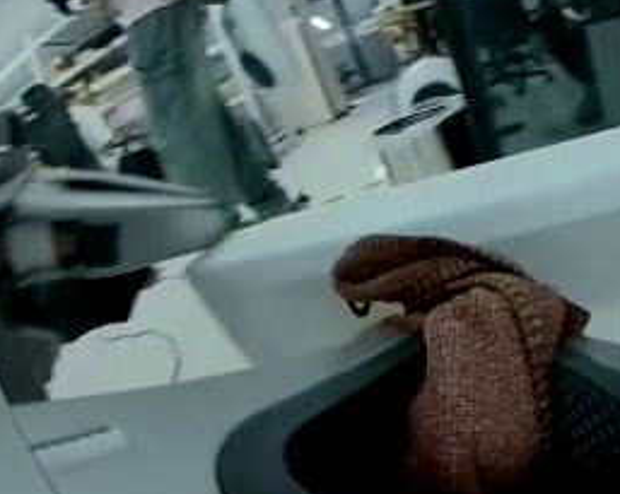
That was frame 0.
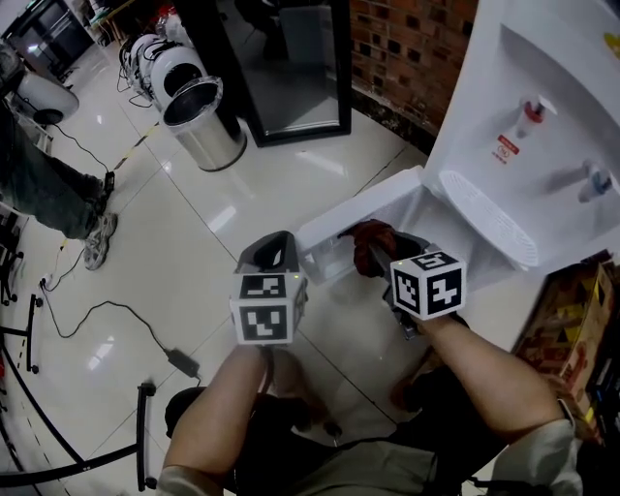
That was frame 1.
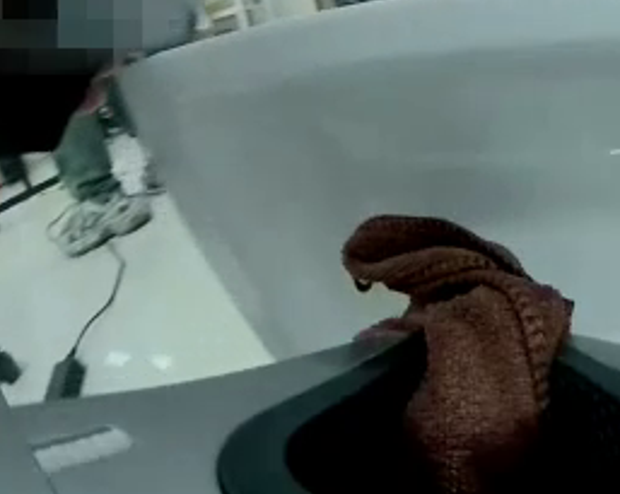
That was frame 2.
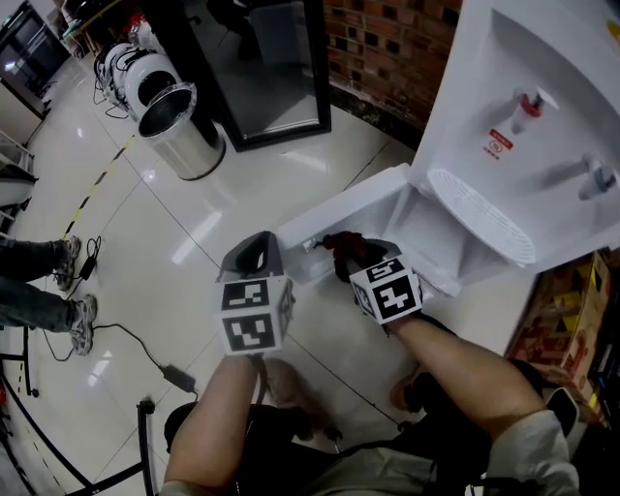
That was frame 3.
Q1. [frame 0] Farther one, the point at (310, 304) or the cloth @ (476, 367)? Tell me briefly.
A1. The more distant is the point at (310, 304).

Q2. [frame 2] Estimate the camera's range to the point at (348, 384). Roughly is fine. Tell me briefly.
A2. It's roughly 8 cm from the lens.

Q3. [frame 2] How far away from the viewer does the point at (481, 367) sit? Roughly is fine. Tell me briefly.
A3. I'd estimate 8 cm.

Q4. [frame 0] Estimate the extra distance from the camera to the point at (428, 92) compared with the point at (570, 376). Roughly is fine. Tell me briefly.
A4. Close to 94 cm.

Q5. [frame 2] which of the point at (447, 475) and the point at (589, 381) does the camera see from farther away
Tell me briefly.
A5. I think the point at (447, 475).

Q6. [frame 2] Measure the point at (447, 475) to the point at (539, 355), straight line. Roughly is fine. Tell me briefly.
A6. Approximately 4 cm.

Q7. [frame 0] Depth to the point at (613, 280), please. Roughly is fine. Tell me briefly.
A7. It's 11 cm away.

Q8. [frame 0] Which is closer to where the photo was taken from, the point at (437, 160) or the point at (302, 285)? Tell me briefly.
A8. That would be the point at (302, 285).

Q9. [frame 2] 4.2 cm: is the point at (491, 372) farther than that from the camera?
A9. yes

